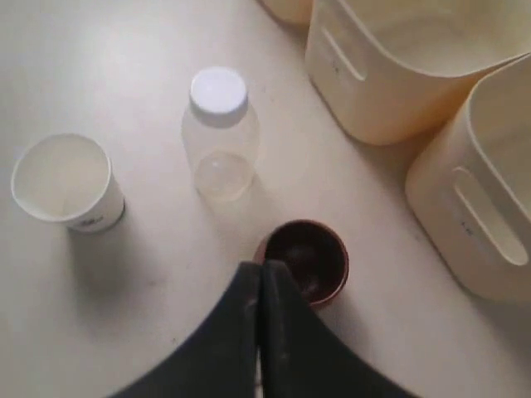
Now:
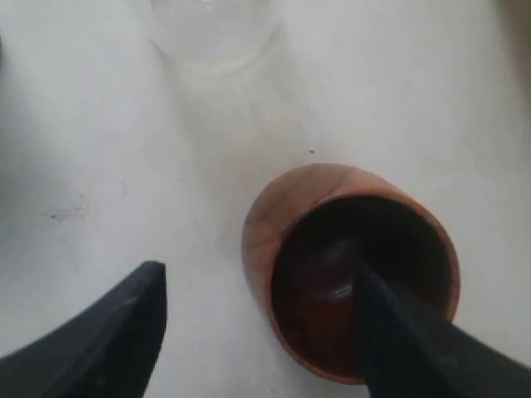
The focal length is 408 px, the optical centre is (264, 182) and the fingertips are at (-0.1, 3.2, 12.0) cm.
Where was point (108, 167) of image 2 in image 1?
[178, 254]
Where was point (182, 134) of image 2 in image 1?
[213, 234]
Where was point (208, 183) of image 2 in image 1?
[230, 257]
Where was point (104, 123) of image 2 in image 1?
[175, 232]
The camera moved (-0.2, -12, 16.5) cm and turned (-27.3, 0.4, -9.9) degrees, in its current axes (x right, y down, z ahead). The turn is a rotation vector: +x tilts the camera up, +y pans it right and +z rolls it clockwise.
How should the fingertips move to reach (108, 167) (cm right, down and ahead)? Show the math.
Match in image 1: (178, 254)
Lens distortion: small
Without the rotation = (178, 254) rotated by (27.3, -0.4, 9.9) degrees = (177, 39)
Parallax in y = 39 − 167 = -128 px
Pixels from centre = 39 − 182 = -143 px
Depth = (focal length × move down − pixels from centre × move ahead) ÷ parallax = (408 × (-12) − (-143) × 16.5) ÷ (-128) = (-4896 − (-2359.5)) ÷ (-128) = -2536.5 ÷ (-128) = 19.8 cm
Right of the camera = (x − centre x) × depth ÷ focal length = (108 − 264) × 19.8 ÷ 408 = -7.6 cm
Down from the camera = (y − centre y) × depth ÷ focal length = (167 − 182) × 19.8 ÷ 408 = -0.7 cm
From the fingertips = (right, down, depth) − fingertips = (-7.6, -0.7, 19.8) − (-0.1, 3.2, 12.0) = (-7.5, -3.9, 7.8) cm
Would closing now pinch that exact spot? no
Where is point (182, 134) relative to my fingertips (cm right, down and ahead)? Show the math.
Match in image 1: (213, 234)
Lens distortion: small
Without the rotation = (213, 234) rotated by (27.3, -0.4, 9.9) degrees = (216, 23)
Parallax in y = 23 − 134 = -111 px
Pixels from centre = 23 − 182 = -159 px
Depth = (focal length × move down − pixels from centre × move ahead) ÷ parallax = (408 × (-12) − (-159) × 16.5) ÷ (-111) = (-4896 − (-2623.5)) ÷ (-111) = -2272.5 ÷ (-111) = 20.5 cm
Right of the camera = (x − centre x) × depth ÷ focal length = (182 − 264) × 20.5 ÷ 408 = -4.1 cm
Down from the camera = (y − centre y) × depth ÷ focal length = (134 − 182) × 20.5 ÷ 408 = -2.4 cm
From the fingertips = (right, down, depth) − fingertips = (-4.1, -2.4, 20.5) − (-0.1, 3.2, 12.0) = (-4.0, -5.6, 8.5) cm
Would closing now pinch that exact spot? no
